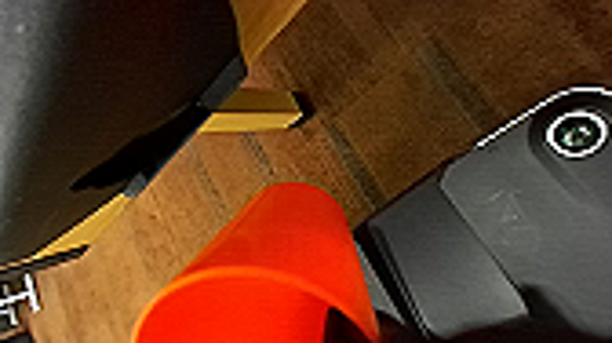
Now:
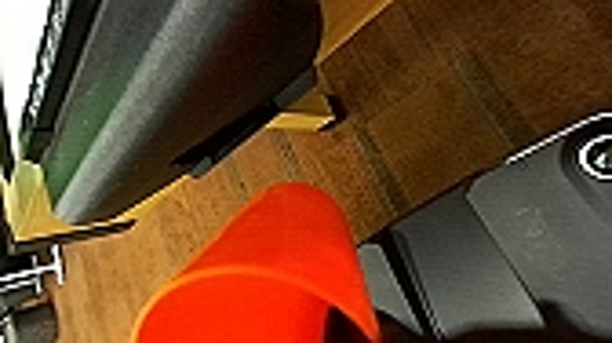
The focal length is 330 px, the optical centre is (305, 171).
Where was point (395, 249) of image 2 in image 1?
[373, 245]
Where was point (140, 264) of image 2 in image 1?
[118, 283]
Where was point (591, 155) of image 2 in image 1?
[559, 133]
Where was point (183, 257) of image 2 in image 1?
[162, 271]
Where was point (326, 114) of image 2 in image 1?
[294, 112]
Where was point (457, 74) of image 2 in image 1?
[420, 62]
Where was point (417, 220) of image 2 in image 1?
[393, 214]
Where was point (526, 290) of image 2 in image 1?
[508, 277]
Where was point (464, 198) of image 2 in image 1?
[438, 188]
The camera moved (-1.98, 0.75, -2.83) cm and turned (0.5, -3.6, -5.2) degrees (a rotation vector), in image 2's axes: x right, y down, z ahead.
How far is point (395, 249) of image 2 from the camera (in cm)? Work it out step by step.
Same point in image 1: (373, 245)
Lens distortion: small
Without the rotation = (373, 245) rotated by (-0.5, 3.6, 5.2) degrees = (388, 256)
Parallax in x = 388 - 395 = -7 px, too small to triangulate
Estimated depth ~ 65.7 cm
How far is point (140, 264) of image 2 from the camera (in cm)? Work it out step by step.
Same point in image 1: (118, 283)
Lens distortion: small
Without the rotation = (118, 283) rotated by (-0.5, 3.6, 5.2) degrees = (135, 266)
Parallax in x = 135 - 140 = -5 px, too small to triangulate
Estimated depth ~ 219.6 cm
